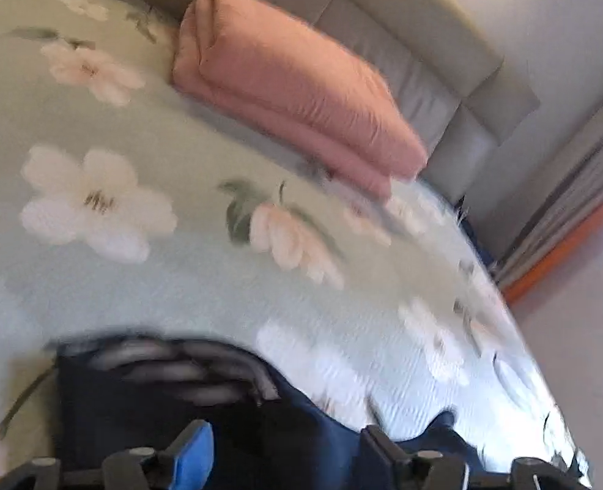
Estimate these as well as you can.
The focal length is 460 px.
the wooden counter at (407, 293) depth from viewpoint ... not in view
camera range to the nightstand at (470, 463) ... no nightstand visible
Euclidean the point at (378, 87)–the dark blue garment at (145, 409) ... 116.7 cm
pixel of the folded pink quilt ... (292, 79)
